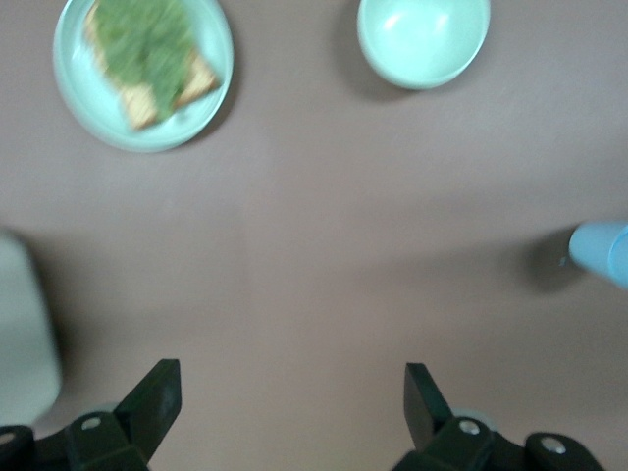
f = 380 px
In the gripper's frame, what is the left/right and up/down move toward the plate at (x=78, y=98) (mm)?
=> Left: 267 millimeters, then up: 202 millimeters.
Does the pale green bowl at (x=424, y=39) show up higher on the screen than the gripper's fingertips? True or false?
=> True.
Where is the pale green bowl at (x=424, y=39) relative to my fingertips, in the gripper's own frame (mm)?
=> Right: 134 millimeters, then up: 269 millimeters, then forward: 299 millimeters.
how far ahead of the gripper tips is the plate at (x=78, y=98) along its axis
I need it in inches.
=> Around 11.5 inches.
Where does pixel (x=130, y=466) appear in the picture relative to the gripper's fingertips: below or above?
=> Below.
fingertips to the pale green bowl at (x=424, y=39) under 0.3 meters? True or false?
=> False.
